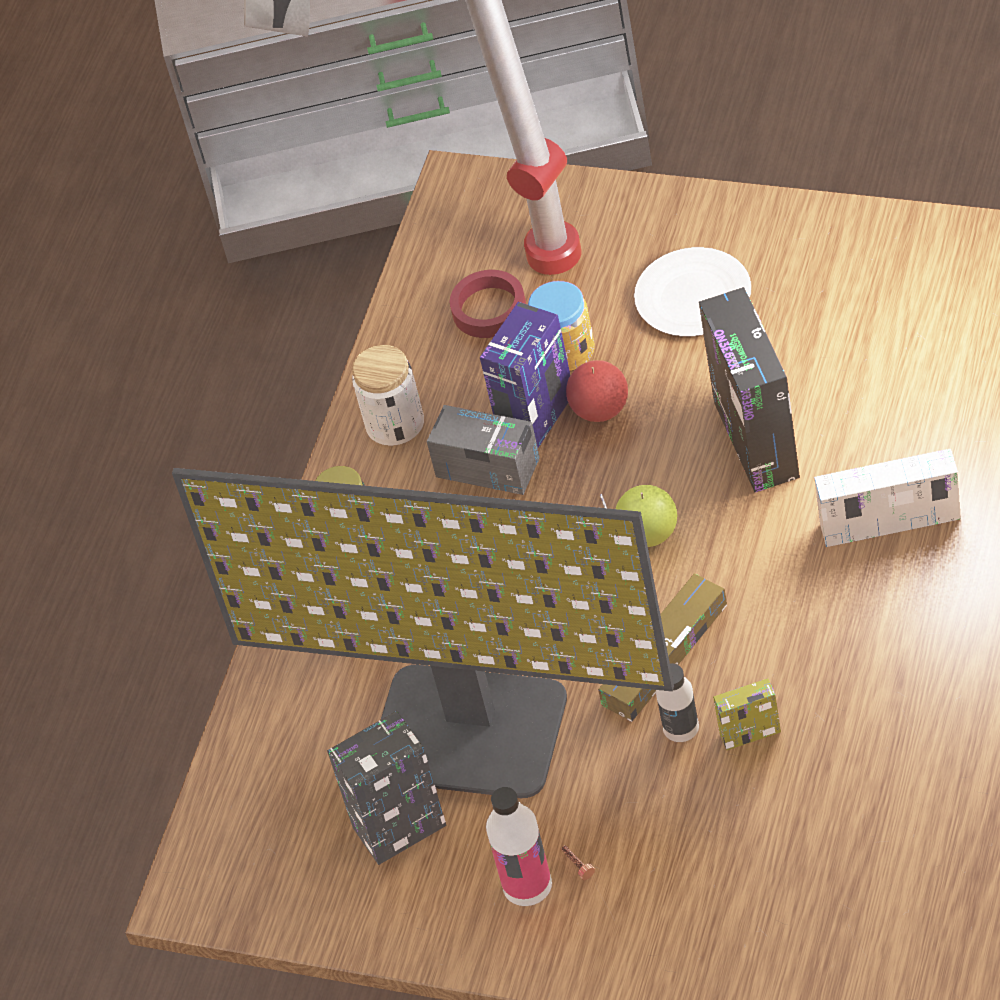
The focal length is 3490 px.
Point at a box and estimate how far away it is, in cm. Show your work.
Pixel: (888, 497)
Edges: (819, 512), (957, 483)
Size in pixels = √((957 - 819)² + (512 - 483)²) = 141 px
True size ≈ 17.2 cm
Distance from the camera = focal length · true size / size in pixels = 3490 · 17.2 / 141 = 425.7 cm
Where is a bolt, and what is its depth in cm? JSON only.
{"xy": [583, 868], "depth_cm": 405.6}
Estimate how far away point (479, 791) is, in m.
4.16
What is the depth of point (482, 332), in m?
4.60
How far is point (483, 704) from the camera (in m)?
4.17
